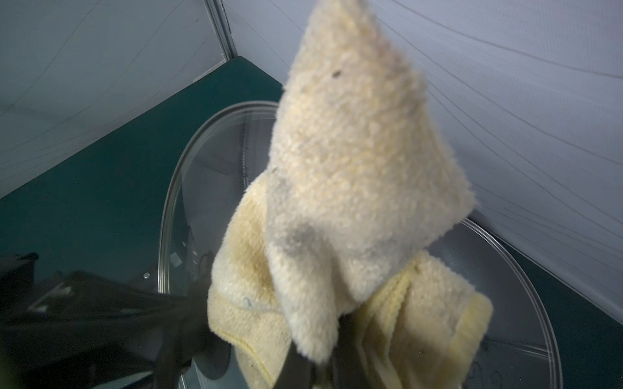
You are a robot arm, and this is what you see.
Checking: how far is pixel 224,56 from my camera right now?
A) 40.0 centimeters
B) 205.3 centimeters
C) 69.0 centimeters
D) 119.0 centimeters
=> C
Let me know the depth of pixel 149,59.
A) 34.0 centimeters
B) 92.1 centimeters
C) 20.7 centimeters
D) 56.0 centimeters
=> D
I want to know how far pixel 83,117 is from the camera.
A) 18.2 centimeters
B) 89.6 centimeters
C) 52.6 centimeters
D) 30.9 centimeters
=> C
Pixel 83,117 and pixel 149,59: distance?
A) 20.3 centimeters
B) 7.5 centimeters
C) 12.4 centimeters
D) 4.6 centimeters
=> A
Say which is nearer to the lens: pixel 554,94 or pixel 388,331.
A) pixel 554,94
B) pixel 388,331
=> B
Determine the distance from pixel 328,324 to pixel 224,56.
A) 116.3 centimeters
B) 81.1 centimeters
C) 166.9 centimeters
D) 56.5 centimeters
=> B
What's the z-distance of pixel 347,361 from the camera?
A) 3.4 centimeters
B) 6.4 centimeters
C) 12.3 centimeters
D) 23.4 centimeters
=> B
